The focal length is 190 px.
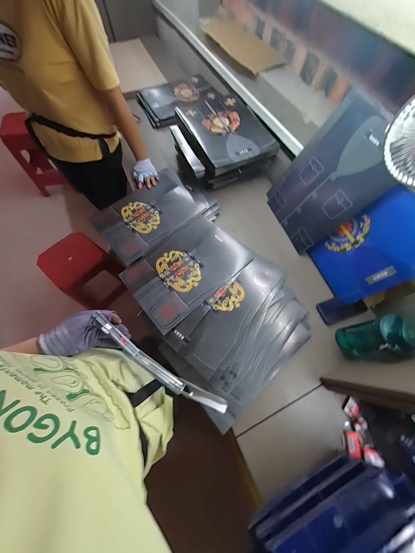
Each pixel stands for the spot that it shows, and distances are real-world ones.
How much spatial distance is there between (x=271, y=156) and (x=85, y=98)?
0.73 metres

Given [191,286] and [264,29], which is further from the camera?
[264,29]

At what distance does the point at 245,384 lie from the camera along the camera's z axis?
1.781ft

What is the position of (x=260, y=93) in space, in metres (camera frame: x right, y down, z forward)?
(0.229, -0.794, 0.814)

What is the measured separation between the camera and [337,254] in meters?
0.66

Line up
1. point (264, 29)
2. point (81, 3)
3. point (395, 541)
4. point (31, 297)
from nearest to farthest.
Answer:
point (395, 541) → point (81, 3) → point (264, 29) → point (31, 297)

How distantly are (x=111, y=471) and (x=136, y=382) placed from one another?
24.0cm

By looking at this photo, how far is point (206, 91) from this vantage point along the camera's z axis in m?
1.08

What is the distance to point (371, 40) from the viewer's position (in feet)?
1.85

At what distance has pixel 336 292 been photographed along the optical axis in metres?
0.67

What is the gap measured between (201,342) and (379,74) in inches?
40.43

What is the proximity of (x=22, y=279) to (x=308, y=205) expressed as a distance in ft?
8.28

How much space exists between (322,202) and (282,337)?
18.70 inches

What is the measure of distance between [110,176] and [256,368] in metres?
1.06

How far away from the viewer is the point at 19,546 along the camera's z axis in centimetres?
11.0

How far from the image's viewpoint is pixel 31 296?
6.304 ft

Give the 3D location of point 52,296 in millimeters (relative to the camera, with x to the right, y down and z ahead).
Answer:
(-1669, 213, 2018)

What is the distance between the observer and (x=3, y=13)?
544 millimetres

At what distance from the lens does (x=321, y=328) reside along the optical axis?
25.81 inches

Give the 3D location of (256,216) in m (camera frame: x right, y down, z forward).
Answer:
(0.227, -0.282, 0.877)

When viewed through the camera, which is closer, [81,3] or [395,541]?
[395,541]

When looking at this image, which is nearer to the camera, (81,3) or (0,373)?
(0,373)

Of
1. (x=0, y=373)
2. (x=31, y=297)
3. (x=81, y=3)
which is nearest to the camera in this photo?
(x=0, y=373)
